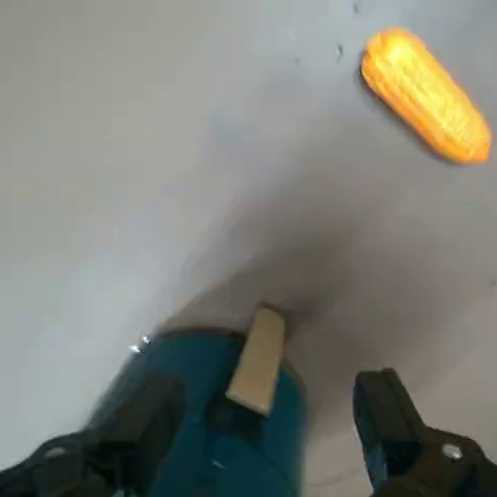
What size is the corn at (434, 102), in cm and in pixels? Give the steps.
Real size ~ 13.2 cm
Edge pixels: (370, 39), (487, 155)
Size in pixels = sqrt((487 - 370)**2 + (155 - 39)**2) = 165 px
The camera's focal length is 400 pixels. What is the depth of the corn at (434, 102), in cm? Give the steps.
Depth = focal length * real size / size in pixels = 400 * 13.2 / 165 = 32.0 cm
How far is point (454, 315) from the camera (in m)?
0.416
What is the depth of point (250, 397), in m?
0.306
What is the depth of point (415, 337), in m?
0.429
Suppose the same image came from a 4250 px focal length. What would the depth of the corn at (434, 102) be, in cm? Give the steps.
Depth = focal length * real size / size in pixels = 4250 * 13.2 / 165 = 340.0 cm
